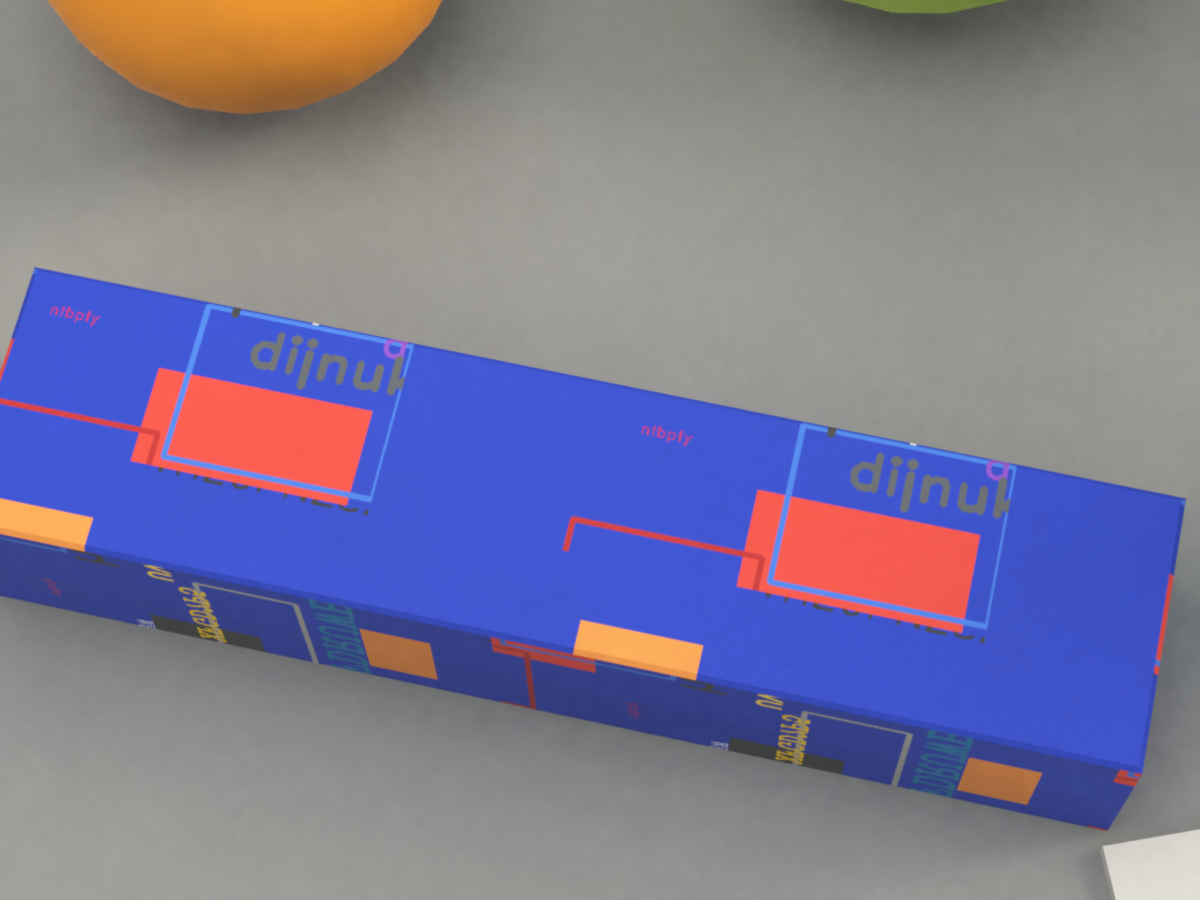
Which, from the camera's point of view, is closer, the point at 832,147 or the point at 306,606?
the point at 306,606

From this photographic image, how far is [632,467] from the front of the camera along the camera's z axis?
451 millimetres

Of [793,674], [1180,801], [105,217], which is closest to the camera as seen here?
[793,674]

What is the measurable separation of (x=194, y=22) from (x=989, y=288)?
0.480ft

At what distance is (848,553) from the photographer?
445 millimetres

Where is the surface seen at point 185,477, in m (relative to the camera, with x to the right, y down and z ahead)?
(-0.066, 0.004, 0.451)

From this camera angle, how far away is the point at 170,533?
44.8 cm

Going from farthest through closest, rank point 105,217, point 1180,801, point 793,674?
point 105,217 > point 1180,801 > point 793,674

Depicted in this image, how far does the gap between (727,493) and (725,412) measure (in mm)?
14

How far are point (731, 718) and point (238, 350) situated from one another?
0.099m

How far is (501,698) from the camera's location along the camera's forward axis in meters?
0.472

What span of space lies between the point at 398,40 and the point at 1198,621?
16.8cm

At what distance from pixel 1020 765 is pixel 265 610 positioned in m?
0.122

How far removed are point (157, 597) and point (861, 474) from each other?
11.6cm

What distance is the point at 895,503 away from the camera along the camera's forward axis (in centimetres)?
44.8

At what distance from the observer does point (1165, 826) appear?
46.5cm

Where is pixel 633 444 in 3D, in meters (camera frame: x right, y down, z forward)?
(0.005, -0.001, 0.452)

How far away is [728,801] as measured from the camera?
0.468m

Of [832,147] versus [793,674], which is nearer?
[793,674]

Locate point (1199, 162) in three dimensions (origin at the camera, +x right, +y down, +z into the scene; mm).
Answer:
(108, -52, 511)

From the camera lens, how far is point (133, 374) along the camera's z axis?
0.458m

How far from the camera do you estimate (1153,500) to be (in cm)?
44.7
